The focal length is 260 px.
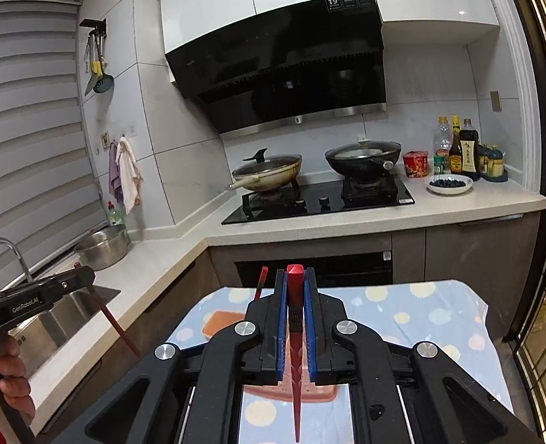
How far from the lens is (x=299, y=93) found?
1.10m

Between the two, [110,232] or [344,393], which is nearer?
[344,393]

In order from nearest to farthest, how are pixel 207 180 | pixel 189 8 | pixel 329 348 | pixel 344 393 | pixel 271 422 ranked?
pixel 329 348, pixel 271 422, pixel 344 393, pixel 189 8, pixel 207 180

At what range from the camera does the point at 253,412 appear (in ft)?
1.12

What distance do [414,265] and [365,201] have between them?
1.005ft

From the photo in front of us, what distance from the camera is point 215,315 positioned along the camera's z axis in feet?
1.28

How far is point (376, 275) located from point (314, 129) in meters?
0.80

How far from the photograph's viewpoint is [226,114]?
1.25 m

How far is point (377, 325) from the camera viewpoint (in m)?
0.46

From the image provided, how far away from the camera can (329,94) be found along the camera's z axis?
107.8 centimetres

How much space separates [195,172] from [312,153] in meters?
0.61

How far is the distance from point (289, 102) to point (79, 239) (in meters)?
1.22

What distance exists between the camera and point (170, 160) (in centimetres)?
102.3

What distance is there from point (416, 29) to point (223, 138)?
45.05 inches

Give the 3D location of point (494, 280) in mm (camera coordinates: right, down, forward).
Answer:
(852, 238, 714)

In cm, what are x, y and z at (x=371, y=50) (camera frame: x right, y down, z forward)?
(35.5, -64.4, 76.2)

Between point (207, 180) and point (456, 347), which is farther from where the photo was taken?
point (207, 180)

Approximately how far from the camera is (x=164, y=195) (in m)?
0.99

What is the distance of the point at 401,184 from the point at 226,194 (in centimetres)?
91.4

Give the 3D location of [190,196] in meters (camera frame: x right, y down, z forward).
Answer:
(-0.380, -0.114, 1.141)

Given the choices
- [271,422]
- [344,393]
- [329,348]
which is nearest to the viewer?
[329,348]

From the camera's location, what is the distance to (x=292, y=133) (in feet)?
4.31

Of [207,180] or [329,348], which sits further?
[207,180]
